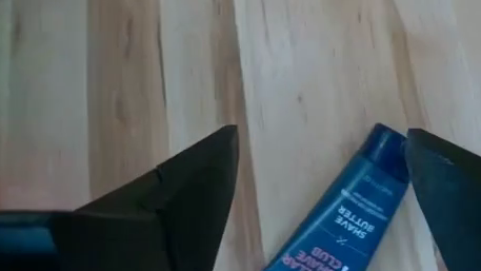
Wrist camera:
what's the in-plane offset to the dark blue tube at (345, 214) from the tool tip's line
right 1.5 centimeters, then down 5.6 centimeters
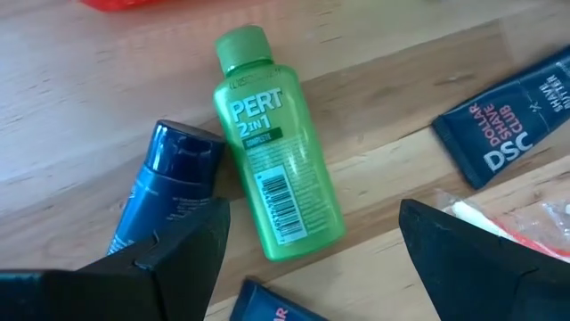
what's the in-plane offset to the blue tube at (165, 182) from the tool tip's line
left 5.5 centimeters, then up 1.2 centimeters
